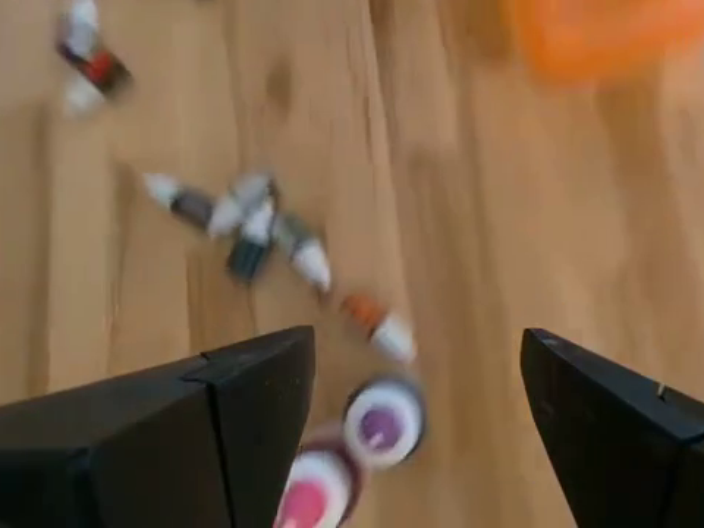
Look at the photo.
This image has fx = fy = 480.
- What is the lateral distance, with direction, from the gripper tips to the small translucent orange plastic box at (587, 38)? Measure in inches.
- Something like 4.2 in to the right.
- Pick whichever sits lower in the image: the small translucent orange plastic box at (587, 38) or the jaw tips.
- In the image, the jaw tips appear lower than the small translucent orange plastic box at (587, 38).
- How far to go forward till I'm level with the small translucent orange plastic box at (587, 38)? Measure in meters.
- 0.206 m forward.
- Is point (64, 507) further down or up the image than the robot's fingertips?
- Point (64, 507) is further down in the image.
